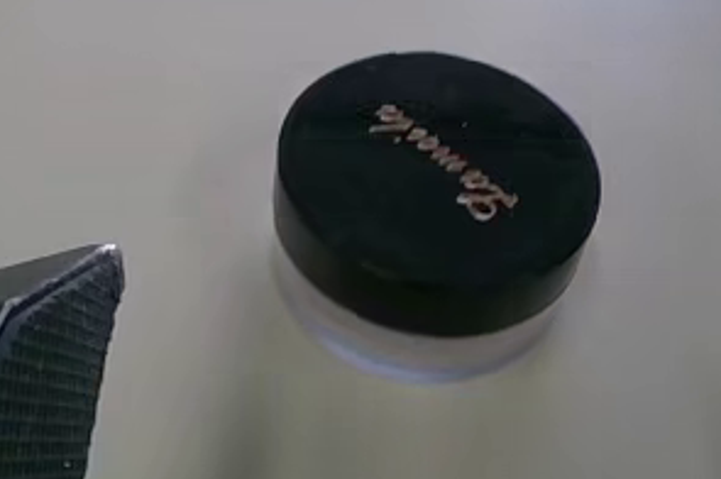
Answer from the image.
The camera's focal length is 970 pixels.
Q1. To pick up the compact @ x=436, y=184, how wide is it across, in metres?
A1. ~0.048 m

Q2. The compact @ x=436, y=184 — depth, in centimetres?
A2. ~15.3 cm

